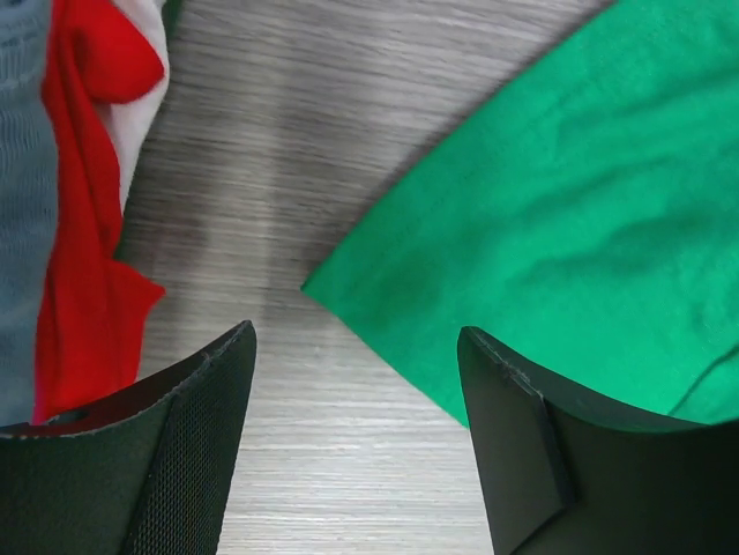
Seen from the camera, the spot at x=401, y=340 lies at a depth of 17.1 centimeters.
Measured from the camera, the farther of the spot at x=72, y=317 and the spot at x=90, y=37 is the spot at x=72, y=317.
Relative to the camera, the spot at x=704, y=73 sits at a depth of 15.2 centimeters.
The camera sees the spot at x=231, y=102 at a depth of 14.0 centimeters.
The spot at x=40, y=342 is at a depth of 11.3 centimeters.
